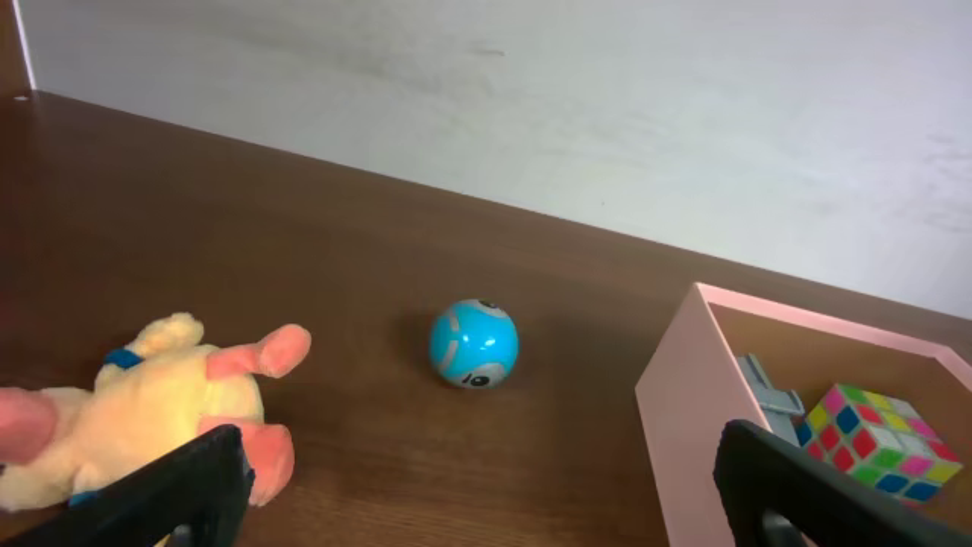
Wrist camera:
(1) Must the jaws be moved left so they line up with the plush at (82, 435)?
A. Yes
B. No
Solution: A.
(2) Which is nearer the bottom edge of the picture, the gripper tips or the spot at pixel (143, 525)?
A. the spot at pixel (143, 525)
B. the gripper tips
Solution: A.
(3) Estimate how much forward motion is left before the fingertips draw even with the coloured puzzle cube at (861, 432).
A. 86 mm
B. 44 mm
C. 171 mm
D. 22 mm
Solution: C.
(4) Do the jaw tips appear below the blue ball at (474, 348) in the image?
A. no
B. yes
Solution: B.
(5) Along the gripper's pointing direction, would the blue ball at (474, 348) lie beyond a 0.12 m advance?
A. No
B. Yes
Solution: B.
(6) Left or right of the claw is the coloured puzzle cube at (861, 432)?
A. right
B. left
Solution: A.
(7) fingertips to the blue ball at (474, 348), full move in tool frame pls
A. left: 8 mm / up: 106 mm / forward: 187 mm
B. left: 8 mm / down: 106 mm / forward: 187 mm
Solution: B.
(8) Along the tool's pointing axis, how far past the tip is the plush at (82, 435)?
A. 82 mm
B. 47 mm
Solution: A.
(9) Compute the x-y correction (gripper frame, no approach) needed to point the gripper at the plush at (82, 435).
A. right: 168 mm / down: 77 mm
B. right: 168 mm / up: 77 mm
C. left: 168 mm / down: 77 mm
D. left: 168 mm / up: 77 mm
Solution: C.
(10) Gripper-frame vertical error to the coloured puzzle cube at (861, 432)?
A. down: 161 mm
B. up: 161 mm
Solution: A.
